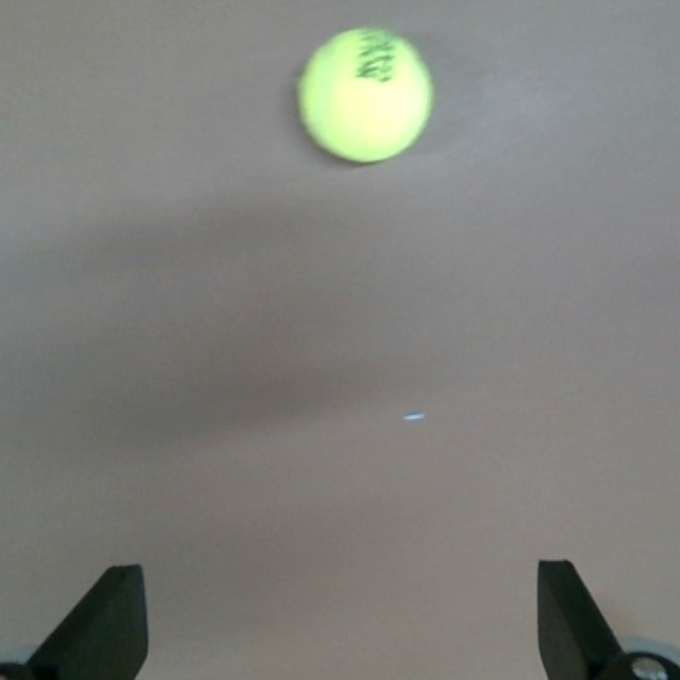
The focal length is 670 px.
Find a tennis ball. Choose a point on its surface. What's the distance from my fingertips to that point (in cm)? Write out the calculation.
Where the fingertips would meet: pixel (342, 572), depth ≈ 16.4 cm
Tennis ball: pixel (367, 93), depth ≈ 33.1 cm
Ahead = object depth − fingertip depth = 33.1 − 16.4 = 16.7 cm
Right of the fingertips ≈ 0.2 cm
Down from the fingertips ≈ -17.7 cm
Distance = √(ahead² + right² + down²) = √(16.7² + 0.2² + (-17.7)²) = 24.3 cm
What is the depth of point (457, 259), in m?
0.413
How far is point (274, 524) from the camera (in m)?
0.449
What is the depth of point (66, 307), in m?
0.407
